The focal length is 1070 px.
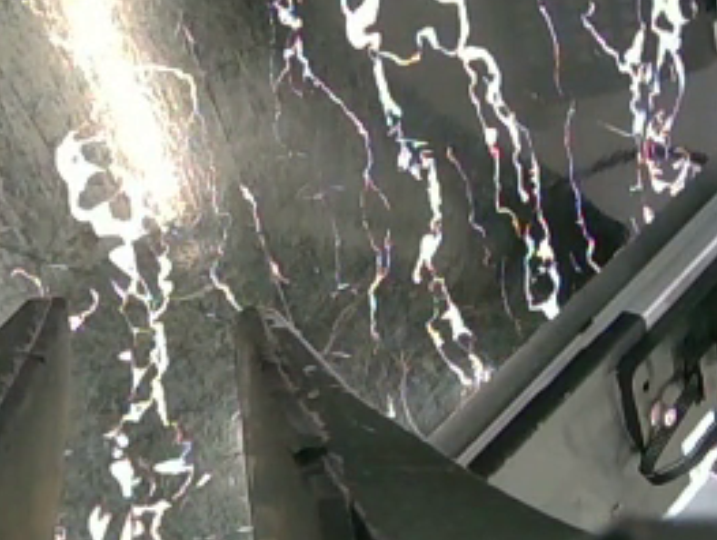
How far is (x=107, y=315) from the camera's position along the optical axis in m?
0.342

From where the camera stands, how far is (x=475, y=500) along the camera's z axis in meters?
0.084

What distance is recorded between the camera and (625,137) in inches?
21.29

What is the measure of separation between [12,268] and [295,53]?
0.131 meters

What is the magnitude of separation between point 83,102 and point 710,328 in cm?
40.1

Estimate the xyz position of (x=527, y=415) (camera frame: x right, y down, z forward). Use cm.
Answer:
(7.7, 6.8, 53.0)

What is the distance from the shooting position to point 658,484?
0.598 metres

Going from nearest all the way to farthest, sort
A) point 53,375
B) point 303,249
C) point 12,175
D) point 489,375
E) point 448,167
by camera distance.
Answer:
point 53,375
point 12,175
point 303,249
point 448,167
point 489,375

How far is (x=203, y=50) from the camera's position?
0.349 metres

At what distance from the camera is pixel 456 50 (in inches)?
17.37

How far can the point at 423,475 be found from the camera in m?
0.089

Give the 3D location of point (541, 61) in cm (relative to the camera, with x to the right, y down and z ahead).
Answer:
(7.8, -9.2, 48.3)

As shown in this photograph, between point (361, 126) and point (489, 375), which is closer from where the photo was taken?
point (361, 126)

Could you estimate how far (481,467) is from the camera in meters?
0.509

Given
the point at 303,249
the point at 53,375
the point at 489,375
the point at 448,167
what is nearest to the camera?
the point at 53,375

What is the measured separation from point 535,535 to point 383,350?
36.6 centimetres

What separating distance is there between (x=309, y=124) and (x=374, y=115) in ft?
0.112

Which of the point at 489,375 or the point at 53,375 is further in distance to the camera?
the point at 489,375

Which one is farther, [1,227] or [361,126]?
[361,126]

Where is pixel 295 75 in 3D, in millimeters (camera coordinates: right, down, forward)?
(-23, -70, 382)

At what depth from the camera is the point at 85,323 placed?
33.7 cm

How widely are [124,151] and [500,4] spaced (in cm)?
19.5

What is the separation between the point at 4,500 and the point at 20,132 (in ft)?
0.782
